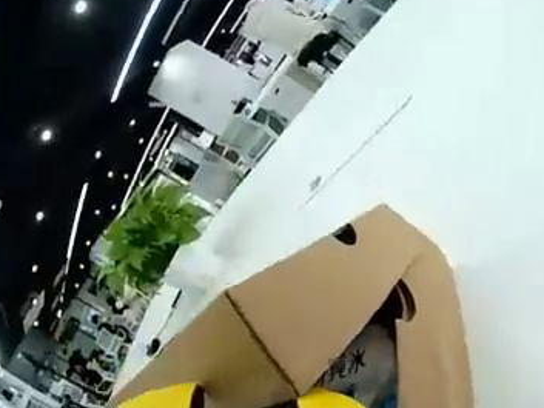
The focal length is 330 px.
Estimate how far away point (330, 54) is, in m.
2.386
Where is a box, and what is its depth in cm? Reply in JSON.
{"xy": [268, 336], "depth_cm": 9.9}
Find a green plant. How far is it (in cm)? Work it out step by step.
Position in the image: (159, 220)
Opposite edges: (119, 216), (171, 260)
Size in the image = √((171 − 119)² + (260 − 216)²) = 68 px
Real size ≈ 18.8 cm
Distance from the camera = focal length × real size ÷ size in the image = 330 × 18.8 ÷ 68 = 91.2 cm
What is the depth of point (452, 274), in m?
0.212
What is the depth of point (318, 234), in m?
0.483
